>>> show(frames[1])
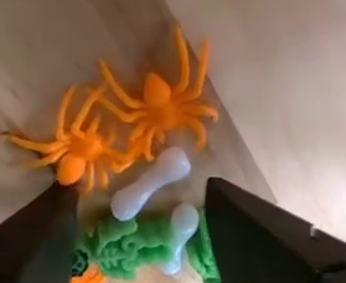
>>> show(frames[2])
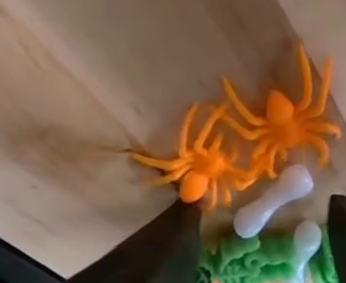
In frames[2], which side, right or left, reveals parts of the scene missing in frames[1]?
Left

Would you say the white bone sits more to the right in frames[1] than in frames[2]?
No

